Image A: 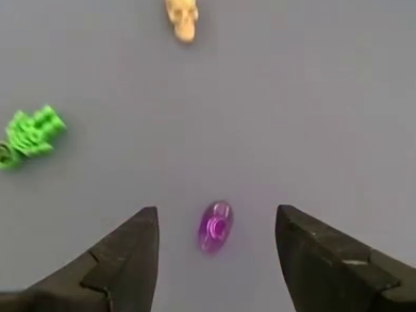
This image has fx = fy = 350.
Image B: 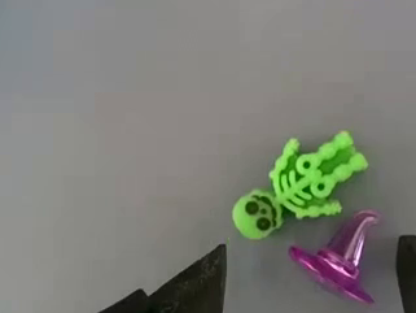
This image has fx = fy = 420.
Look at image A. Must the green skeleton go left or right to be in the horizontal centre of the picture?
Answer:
right
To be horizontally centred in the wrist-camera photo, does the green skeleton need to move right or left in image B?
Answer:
left
